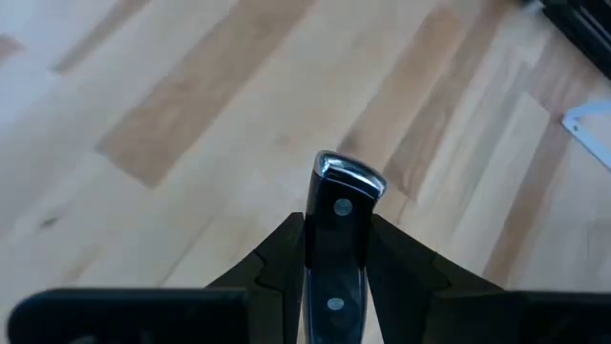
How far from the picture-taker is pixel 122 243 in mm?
195

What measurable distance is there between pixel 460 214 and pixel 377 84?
0.14 metres

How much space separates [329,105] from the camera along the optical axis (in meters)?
0.25

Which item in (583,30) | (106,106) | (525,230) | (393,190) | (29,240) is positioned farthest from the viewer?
(583,30)

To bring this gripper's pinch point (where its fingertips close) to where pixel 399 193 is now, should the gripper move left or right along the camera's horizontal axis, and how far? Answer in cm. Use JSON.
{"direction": "right", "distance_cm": 6.8}

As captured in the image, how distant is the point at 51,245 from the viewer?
0.603ft

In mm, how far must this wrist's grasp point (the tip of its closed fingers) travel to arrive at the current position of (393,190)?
164

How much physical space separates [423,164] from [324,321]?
0.21 metres

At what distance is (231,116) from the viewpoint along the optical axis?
0.749 ft

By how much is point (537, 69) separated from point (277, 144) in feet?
1.01

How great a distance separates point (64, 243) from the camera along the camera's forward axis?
0.610ft

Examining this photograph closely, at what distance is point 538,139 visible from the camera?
322 millimetres

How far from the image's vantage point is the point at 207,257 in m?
0.21

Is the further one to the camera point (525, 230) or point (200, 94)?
point (525, 230)

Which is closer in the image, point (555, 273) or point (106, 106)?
point (106, 106)

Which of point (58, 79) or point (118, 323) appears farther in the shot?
point (58, 79)

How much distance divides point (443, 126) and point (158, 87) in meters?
0.24

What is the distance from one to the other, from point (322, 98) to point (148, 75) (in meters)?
0.13

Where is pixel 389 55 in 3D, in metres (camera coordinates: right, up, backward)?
(0.075, 0.107, -0.280)

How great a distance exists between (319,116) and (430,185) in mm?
116

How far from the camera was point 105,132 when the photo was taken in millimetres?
201

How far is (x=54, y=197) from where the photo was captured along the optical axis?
0.617ft

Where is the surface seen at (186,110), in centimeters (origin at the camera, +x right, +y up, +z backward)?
(-8.5, 4.5, -21.9)

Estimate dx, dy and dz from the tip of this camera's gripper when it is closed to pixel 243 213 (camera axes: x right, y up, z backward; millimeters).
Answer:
(-55, -10, -112)

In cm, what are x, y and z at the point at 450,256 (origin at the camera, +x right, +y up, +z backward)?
(12.5, -7.2, -26.8)

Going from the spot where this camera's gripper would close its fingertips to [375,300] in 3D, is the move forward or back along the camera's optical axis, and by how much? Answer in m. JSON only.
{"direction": "back", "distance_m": 0.021}

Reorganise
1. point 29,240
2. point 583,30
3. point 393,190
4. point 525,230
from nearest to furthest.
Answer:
point 29,240, point 393,190, point 525,230, point 583,30
